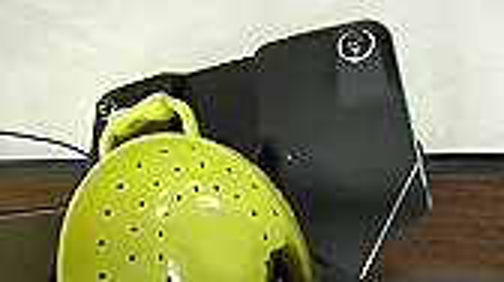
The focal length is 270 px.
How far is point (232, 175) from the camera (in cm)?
14.0
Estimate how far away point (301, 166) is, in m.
0.425
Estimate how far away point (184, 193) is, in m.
0.153
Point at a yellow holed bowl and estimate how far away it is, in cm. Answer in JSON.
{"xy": [178, 217], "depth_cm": 15.3}
